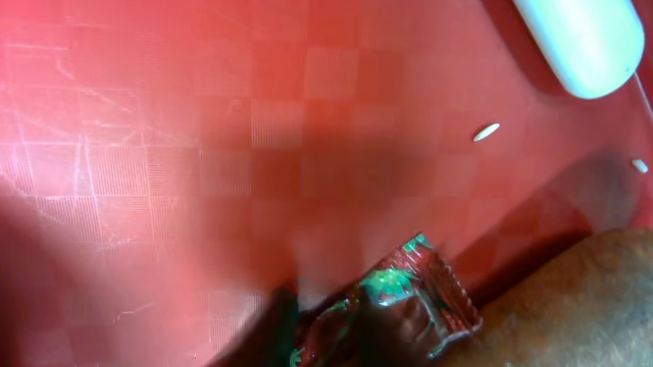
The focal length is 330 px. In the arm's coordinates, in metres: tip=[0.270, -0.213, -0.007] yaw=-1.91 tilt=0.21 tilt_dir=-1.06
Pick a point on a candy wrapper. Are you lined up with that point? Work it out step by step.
Candy wrapper: pixel (413, 299)
Spot straight below the gripper: (321, 293)
Gap right in the image ≈ 0.024 m
Gap up in the image ≈ 0.004 m
Image right, in the arm's axes = (cos(yaw), sin(yaw)) = (cos(-1.91), sin(-1.91)) = (-0.333, -0.943)
Image up, in the arm's axes = (-sin(yaw), cos(yaw)) = (0.943, -0.333)
Move = gap right × image right + gap up × image up = 0.024 × (-0.333, -0.943) + 0.004 × (0.943, -0.333) = (-0.004, -0.024) m
Goal = tip + move = (0.270, -0.213) + (-0.004, -0.024) = (0.266, -0.237) m
Distance to move = √((-0.004)² + (-0.024)²) = 0.024 m
Lined up (within 0.02 m)? 0.024 ≥ 0.02, so no
